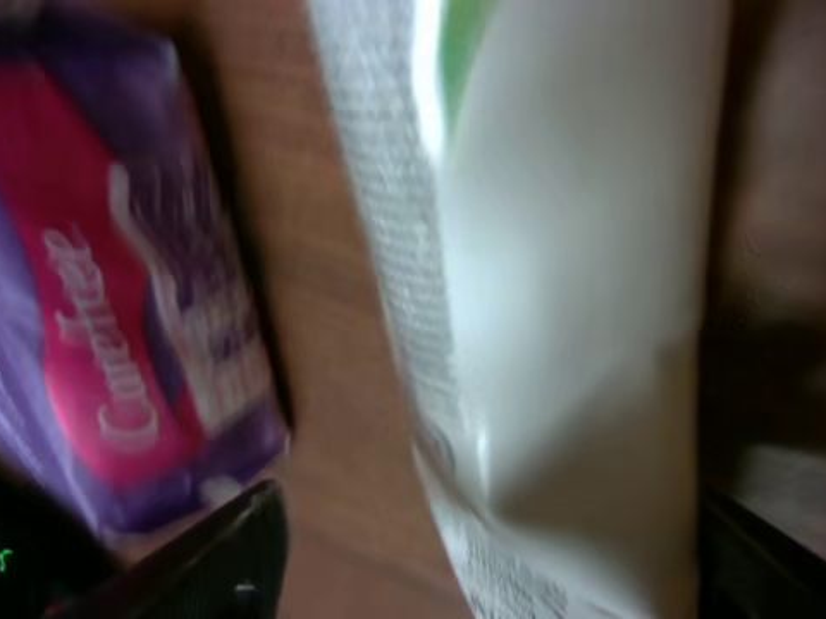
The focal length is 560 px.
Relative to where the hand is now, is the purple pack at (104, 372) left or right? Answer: left
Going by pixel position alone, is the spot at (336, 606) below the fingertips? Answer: yes
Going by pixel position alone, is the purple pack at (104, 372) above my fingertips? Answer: yes
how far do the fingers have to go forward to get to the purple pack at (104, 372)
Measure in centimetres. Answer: 3.1
